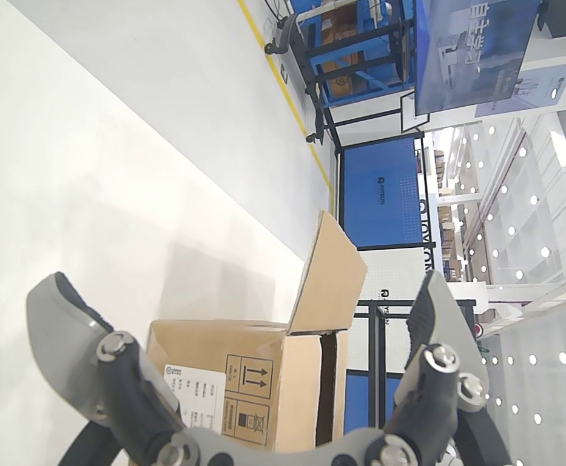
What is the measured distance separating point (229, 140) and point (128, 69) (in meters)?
0.640

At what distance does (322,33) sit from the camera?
3.024 m

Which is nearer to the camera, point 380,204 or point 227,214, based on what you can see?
point 227,214

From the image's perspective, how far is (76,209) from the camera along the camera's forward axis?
0.250 metres

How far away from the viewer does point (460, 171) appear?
4.691 m

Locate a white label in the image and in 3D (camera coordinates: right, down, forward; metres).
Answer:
(189, 392), at (-0.095, 0.160, 0.277)

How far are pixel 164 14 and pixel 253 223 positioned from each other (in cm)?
121.4

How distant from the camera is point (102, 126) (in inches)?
11.12

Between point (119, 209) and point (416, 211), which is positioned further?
point (416, 211)

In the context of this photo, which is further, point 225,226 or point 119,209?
point 225,226

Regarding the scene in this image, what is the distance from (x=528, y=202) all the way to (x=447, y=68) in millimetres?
3135

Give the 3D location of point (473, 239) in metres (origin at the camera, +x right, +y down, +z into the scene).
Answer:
(3.303, 0.096, 4.945)

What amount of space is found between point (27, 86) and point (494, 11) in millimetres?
2726

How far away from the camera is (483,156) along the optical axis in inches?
180.19

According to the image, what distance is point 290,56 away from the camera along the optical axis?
8.568ft

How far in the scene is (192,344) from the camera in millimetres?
289

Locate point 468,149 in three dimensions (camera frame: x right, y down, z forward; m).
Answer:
(2.919, -1.315, 4.613)

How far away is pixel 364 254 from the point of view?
342.6cm
